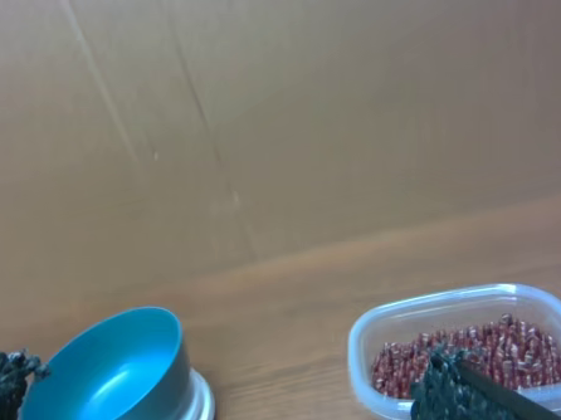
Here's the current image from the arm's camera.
[request] Align with the bright blue bowl located at 106,406: left or right?
[reply] Confirmed: left.
[request] Along the gripper's pointing direction, how far is the fingertip plane from the bright blue bowl located at 106,406 (centimetres)?
[reply] Close to 24.4 centimetres.
[request] In this wrist-cam shot, should you move up or down to point straight at the bright blue bowl located at 106,406?
[reply] I'd say down.
